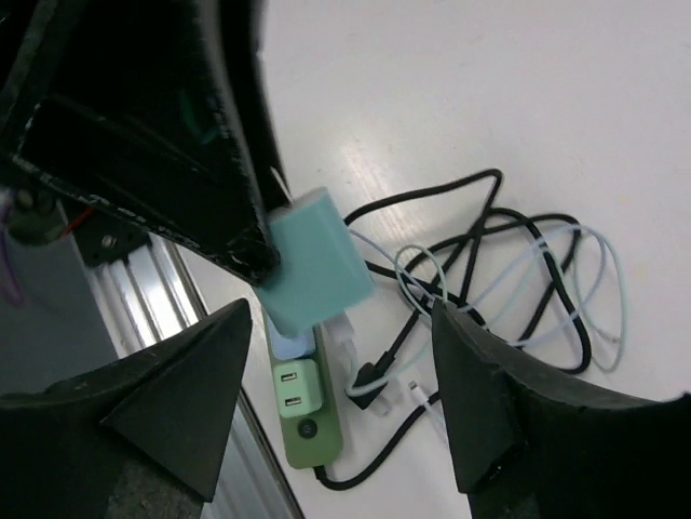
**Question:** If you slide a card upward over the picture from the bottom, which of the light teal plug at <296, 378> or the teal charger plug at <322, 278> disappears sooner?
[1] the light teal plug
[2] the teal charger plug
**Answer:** 1

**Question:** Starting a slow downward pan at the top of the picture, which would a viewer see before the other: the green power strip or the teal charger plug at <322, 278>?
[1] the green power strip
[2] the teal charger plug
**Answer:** 2

